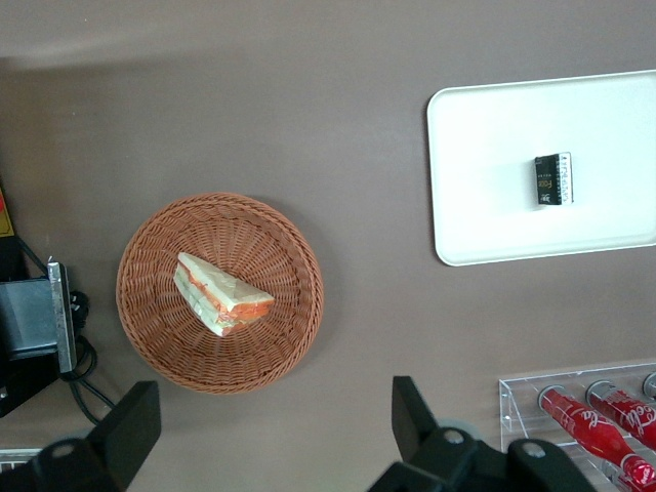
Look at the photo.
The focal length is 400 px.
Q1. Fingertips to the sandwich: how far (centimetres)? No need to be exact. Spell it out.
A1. thirty-seven centimetres

